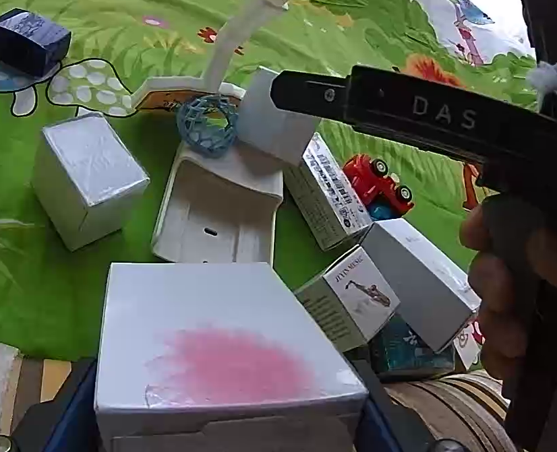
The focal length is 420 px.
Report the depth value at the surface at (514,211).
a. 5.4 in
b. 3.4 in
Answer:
a. 5.4 in
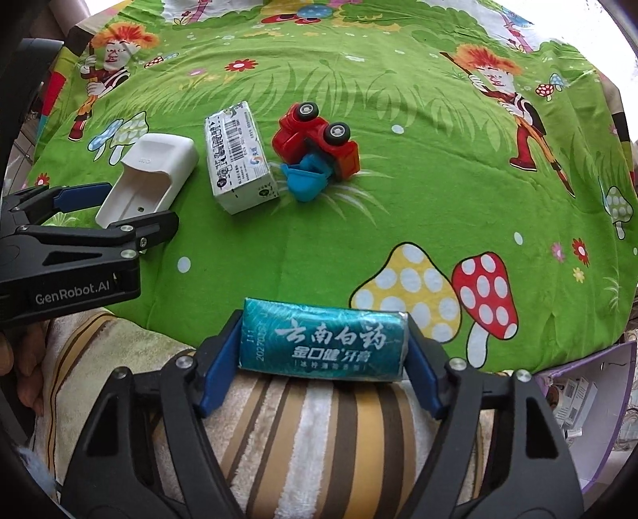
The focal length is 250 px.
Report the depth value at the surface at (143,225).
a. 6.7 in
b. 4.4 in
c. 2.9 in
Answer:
b. 4.4 in
